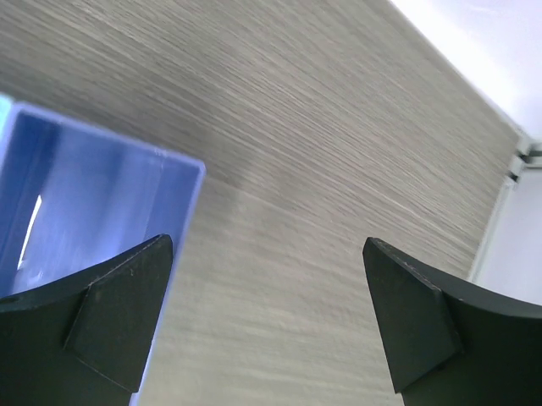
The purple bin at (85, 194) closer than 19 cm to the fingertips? yep
